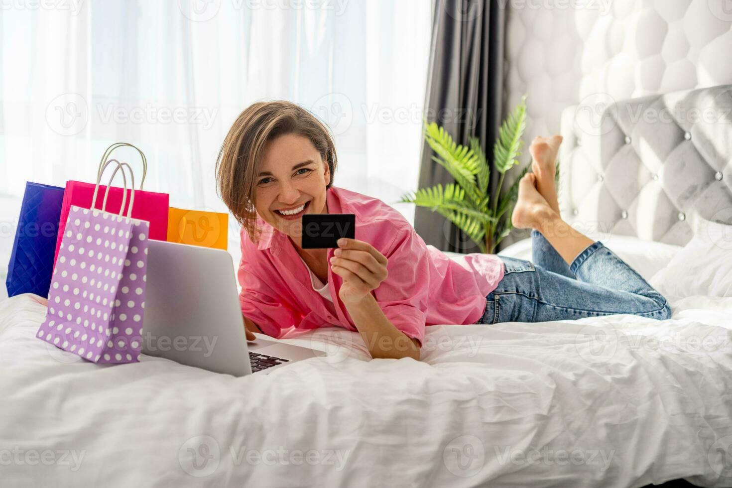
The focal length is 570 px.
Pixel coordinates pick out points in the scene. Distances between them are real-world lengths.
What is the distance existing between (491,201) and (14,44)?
253 centimetres

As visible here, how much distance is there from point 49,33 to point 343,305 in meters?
1.91

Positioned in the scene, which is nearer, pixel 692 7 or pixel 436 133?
pixel 692 7

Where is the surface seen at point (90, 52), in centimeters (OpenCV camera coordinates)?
(-119, -83, 246)

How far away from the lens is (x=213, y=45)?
108 inches

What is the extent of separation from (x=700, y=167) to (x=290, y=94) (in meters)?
1.92

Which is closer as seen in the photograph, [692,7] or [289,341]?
[289,341]

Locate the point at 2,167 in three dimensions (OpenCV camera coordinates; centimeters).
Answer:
(-146, -31, 227)

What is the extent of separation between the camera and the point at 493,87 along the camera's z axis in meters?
3.46

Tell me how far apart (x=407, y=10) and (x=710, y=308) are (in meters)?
2.40

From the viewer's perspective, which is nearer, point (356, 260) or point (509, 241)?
point (356, 260)

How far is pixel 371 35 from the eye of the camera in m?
3.19

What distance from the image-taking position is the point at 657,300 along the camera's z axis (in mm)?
1615

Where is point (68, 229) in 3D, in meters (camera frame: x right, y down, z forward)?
(-0.52, -0.03, 0.99)

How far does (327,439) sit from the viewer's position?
0.83m

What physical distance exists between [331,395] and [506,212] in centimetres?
265

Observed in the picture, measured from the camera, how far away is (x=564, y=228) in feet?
6.25

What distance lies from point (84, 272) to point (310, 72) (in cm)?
229

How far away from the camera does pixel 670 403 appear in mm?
975

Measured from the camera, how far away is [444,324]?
1.47m

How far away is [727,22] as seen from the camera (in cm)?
207

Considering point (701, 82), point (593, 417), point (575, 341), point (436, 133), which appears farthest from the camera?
point (436, 133)

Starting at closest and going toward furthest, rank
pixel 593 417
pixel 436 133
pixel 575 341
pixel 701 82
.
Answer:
1. pixel 593 417
2. pixel 575 341
3. pixel 701 82
4. pixel 436 133
